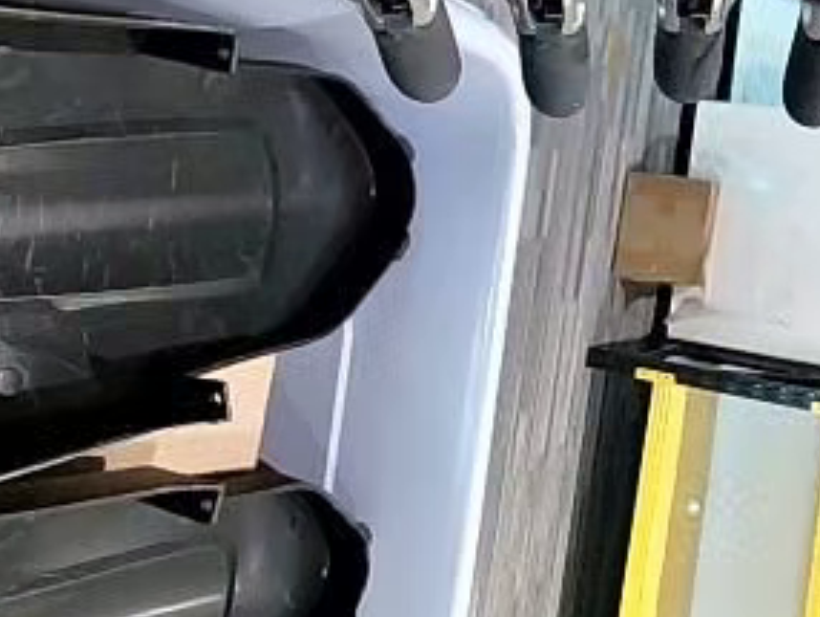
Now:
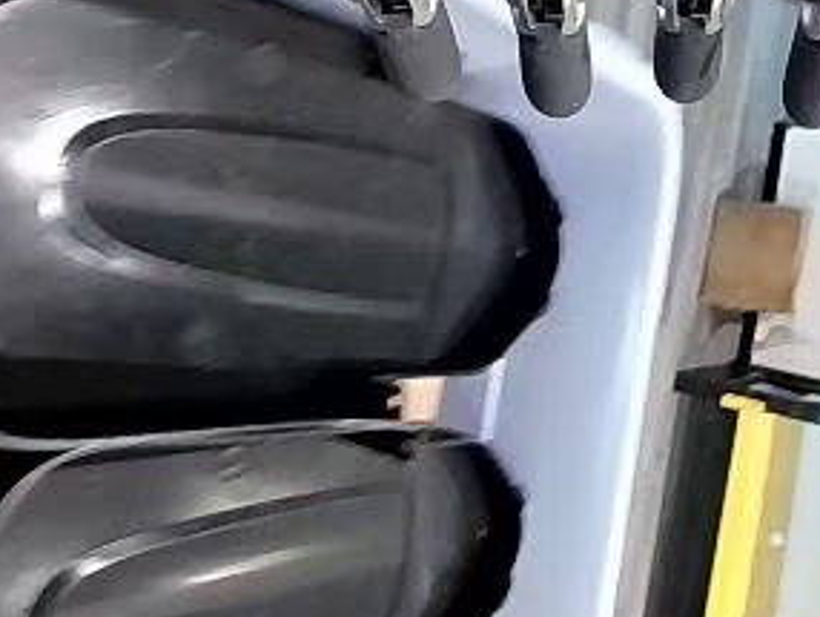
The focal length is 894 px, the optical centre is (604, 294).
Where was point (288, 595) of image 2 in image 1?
out of view
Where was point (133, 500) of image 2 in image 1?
out of view
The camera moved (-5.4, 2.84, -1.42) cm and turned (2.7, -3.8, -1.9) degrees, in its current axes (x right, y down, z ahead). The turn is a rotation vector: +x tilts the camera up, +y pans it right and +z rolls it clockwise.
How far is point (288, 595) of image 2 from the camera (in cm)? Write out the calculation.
In image 1: out of view, so can't triangulate
Estimated depth ≈ 37.1 cm
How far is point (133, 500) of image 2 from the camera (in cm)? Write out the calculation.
In image 1: out of view, so can't triangulate
Estimated depth ≈ 31.1 cm
